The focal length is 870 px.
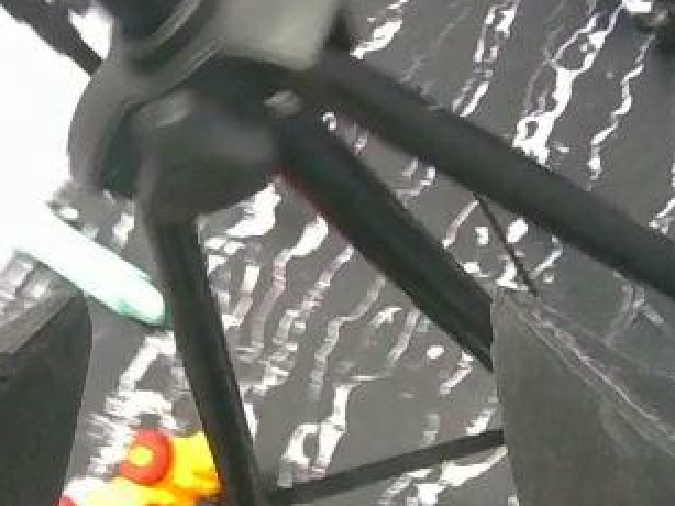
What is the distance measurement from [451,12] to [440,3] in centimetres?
1.5

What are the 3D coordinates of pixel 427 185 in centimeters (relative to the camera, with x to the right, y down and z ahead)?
(5.2, -3.9, 50.1)

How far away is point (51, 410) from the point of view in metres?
0.128

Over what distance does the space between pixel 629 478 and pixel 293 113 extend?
0.106 meters

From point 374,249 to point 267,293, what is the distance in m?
0.305

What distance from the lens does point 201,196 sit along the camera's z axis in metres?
0.163

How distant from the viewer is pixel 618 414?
0.312ft

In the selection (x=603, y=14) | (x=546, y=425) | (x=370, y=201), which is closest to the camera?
(x=546, y=425)

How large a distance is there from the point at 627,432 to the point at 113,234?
587 millimetres

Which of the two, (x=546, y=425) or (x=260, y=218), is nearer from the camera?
(x=546, y=425)

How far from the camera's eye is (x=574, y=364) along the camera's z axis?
11.1 centimetres

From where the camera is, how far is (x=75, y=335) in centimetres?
14.0

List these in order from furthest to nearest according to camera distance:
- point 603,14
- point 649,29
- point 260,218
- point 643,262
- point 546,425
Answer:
1. point 260,218
2. point 603,14
3. point 649,29
4. point 643,262
5. point 546,425

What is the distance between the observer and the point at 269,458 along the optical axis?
0.470 metres

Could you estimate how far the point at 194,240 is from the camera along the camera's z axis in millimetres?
202

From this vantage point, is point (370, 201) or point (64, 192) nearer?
point (370, 201)

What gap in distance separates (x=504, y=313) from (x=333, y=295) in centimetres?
35.5

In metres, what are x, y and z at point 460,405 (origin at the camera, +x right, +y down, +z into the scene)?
(0.059, 0.073, 0.425)

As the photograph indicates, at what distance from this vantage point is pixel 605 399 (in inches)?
3.90

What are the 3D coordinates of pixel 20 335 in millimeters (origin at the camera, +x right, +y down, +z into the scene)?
(-44, 11, 118)

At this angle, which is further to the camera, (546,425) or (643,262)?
(643,262)

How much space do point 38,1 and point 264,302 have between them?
24.1 centimetres

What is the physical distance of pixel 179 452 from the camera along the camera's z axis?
0.446 m
